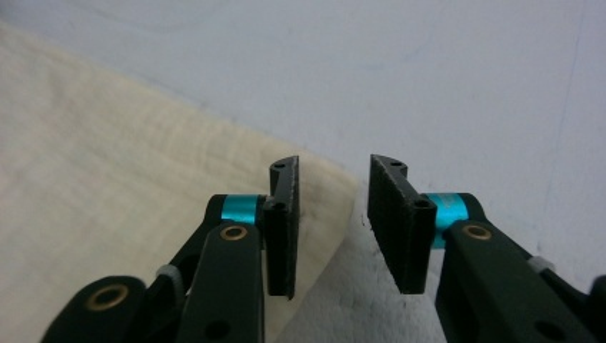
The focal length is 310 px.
Range to the cloth at (107, 165)? Report lengths in meters. Number only. 0.140
Would the spot at pixel (215, 127) be more than 0.09 m from the camera in this shot? Answer yes or no. Yes
Camera-wise, the spot at pixel (380, 137) or the spot at pixel (23, 26), which is closer? spot at pixel (380, 137)
Please tell me the depth of the spot at pixel (583, 145) as seen from the camera. Report lengths in meters. Number only. 0.132
Estimate depth: the spot at pixel (163, 42). Report lengths in meters. Number only. 0.190
Find the distance between the spot at pixel (66, 239) and the camera. Report lengths in meters. Number only. 0.121
Find the distance between the spot at pixel (368, 62) and the camera. Report lengths in meters. Number only. 0.168
